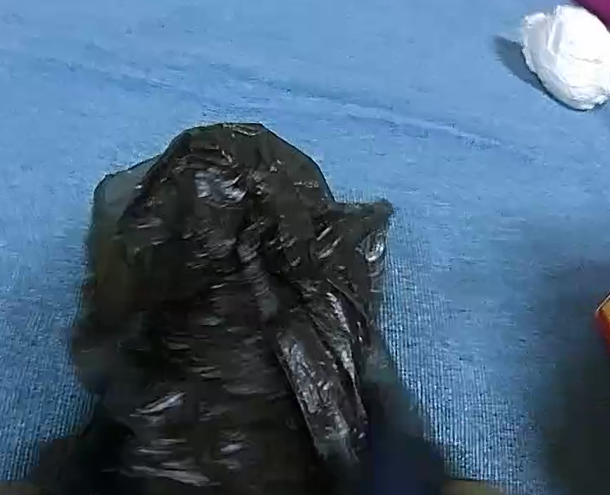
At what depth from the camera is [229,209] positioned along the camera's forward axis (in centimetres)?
11.7

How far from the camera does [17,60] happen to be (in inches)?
9.33

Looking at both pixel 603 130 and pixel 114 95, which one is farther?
pixel 603 130

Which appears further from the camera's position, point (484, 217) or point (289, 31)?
point (289, 31)

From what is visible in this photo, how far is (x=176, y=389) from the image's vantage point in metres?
0.10

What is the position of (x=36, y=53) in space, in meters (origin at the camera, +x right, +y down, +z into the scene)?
(-0.138, -0.104, 0.243)

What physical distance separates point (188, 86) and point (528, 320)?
0.18 meters

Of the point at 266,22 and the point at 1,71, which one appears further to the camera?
the point at 266,22

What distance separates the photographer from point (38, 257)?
0.16m

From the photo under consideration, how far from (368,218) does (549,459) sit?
0.310ft

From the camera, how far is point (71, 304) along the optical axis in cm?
15.3

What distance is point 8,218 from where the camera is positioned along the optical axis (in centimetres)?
17.0

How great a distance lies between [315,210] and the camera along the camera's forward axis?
5.03 inches

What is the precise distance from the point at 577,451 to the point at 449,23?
0.27 metres

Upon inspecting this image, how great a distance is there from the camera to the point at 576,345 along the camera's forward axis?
17.2 cm

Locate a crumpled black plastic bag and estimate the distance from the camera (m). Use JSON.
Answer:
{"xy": [236, 347], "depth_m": 0.102}

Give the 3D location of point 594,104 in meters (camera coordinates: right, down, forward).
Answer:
(0.171, -0.083, 0.273)

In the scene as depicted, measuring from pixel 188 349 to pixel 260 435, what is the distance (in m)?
0.02
